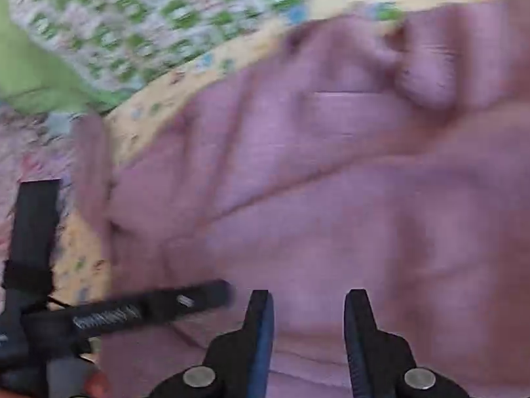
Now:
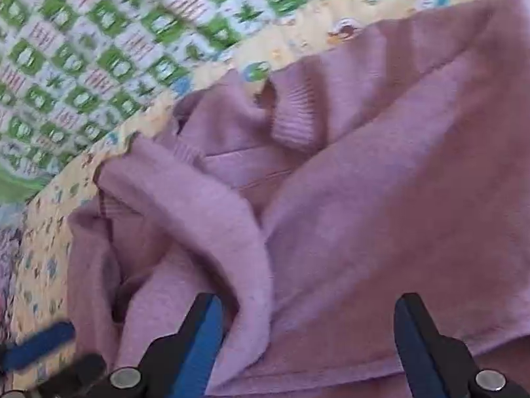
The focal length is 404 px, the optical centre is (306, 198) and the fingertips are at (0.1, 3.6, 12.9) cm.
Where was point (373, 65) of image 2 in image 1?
[527, 31]
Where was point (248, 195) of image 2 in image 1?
[354, 147]
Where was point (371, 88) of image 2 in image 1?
[521, 56]
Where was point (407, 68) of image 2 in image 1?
out of view
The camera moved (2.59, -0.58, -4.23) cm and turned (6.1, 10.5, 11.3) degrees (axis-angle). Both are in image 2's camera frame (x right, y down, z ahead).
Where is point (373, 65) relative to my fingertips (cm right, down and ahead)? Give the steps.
Match in image 1: (527, 31)
Lens distortion: too large to triangulate
Estimated depth ≈ 26.3 cm
Right of the camera ≈ 4.6 cm
Down from the camera ≈ -9.0 cm
From the fingertips = (right, down, depth) − fingertips = (4.6, -9.0, 26.3) − (0.1, 3.6, 12.9) = (4.5, -12.6, 13.4) cm
Between the fingers? no
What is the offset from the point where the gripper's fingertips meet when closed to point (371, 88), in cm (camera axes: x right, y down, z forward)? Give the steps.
Match in image 1: (521, 56)
Lens distortion: too large to triangulate
Estimated depth ≈ 25.9 cm
Right of the camera ≈ 4.3 cm
Down from the camera ≈ -7.3 cm
From the fingertips = (right, down, depth) − fingertips = (4.3, -7.3, 25.9) − (0.1, 3.6, 12.9) = (4.2, -10.9, 13.0) cm
Between the fingers? no
